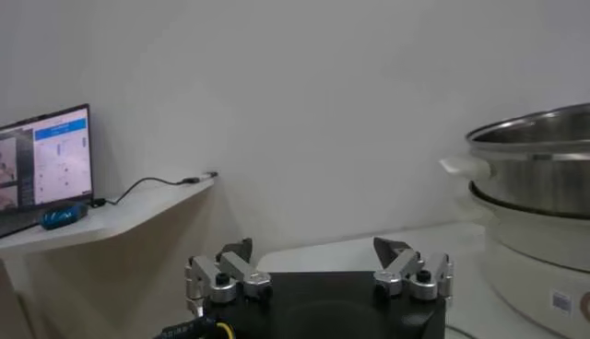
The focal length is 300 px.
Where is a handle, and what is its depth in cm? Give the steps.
Position in the image: (466, 166)
Opposite edges: (441, 159), (491, 173)
Size in pixels = √((491 - 441)² + (173 - 159)²) = 52 px
Actual size ≈ 6.4 cm
Depth = focal length × actual size / size in pixels = 300 × 6.4 / 52 = 36.9 cm
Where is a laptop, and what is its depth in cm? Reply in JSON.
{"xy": [46, 161], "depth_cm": 74.9}
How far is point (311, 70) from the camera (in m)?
0.666
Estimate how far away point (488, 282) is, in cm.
44.3
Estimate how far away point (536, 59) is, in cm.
59.1
